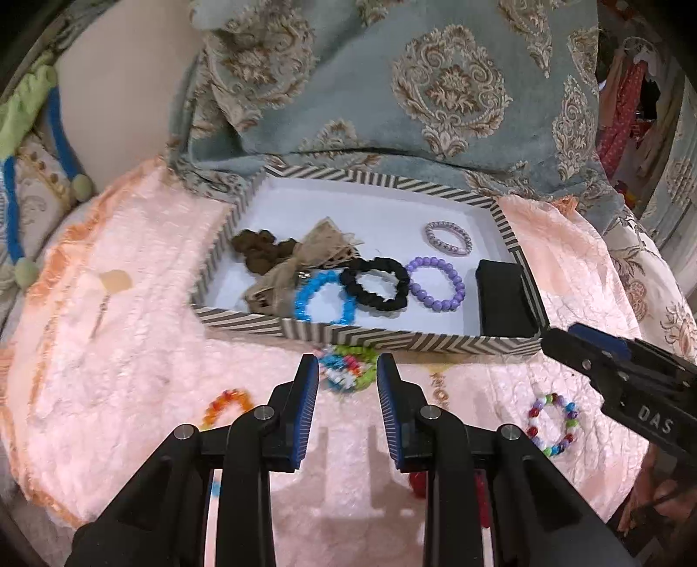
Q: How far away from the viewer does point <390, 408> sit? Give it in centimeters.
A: Around 9 cm.
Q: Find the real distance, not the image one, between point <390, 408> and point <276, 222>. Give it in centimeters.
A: roughly 27 cm
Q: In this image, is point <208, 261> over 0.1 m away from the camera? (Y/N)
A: Y
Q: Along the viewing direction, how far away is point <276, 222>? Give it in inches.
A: That's 12 in.
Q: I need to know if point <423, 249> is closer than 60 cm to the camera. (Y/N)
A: Y
